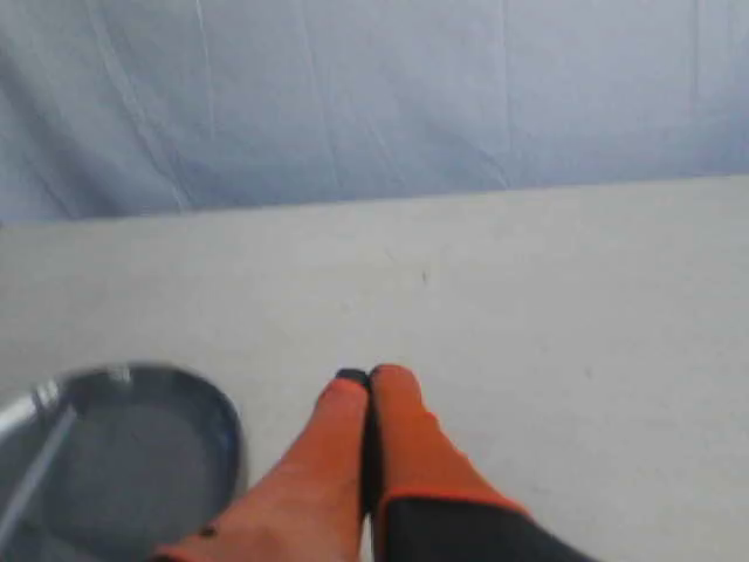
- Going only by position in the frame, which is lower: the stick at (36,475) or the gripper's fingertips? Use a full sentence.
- In the frame, the stick at (36,475) appears lower than the gripper's fingertips.
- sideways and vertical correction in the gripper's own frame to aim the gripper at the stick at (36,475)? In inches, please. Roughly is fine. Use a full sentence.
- It's 9 inches to the left and 8 inches down in the gripper's frame.
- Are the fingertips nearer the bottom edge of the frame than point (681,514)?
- No.
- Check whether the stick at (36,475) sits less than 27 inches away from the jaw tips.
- Yes
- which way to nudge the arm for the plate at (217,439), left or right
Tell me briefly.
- Hmm, left.
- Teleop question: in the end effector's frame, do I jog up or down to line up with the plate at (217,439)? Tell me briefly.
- It's down.
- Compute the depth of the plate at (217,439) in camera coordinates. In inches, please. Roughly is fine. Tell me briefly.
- Close to 15 inches.
